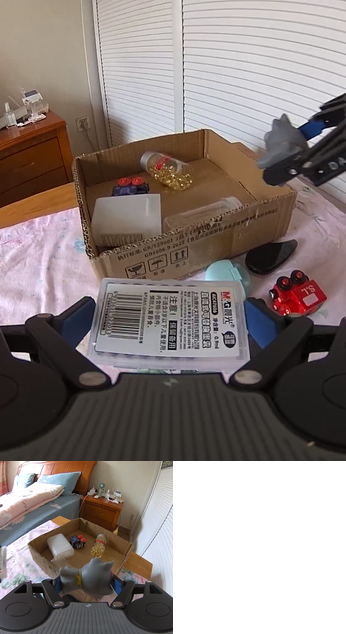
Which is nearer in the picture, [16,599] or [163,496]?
[16,599]

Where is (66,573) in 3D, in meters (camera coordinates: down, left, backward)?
(0.030, 0.023, -0.111)

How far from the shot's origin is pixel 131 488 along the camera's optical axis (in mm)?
1079

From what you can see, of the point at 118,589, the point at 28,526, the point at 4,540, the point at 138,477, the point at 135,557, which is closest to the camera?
the point at 118,589

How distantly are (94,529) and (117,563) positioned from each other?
0.16 m

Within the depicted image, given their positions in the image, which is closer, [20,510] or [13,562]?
[13,562]

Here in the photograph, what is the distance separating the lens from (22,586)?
0.231ft

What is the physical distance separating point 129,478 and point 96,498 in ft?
1.90

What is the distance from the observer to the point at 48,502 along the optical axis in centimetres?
88.7

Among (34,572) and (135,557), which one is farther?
(135,557)

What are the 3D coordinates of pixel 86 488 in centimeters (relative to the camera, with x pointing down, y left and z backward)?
(-78.5, 0.9, -113.5)

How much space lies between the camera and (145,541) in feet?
2.72

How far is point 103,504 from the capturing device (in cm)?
100.6

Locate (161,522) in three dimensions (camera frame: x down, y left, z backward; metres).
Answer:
(-0.177, -0.514, -0.524)

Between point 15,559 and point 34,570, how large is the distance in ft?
0.34

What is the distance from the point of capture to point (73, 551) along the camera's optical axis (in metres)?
0.30

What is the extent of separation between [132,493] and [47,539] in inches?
52.14

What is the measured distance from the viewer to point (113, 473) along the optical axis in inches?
40.57

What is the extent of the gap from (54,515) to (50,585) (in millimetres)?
800

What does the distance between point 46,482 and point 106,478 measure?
2.661ft

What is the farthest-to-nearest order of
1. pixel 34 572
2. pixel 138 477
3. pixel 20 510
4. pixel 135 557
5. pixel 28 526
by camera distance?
1. pixel 138 477
2. pixel 20 510
3. pixel 28 526
4. pixel 135 557
5. pixel 34 572

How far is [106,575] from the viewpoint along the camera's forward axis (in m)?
0.11

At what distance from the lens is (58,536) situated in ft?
1.05
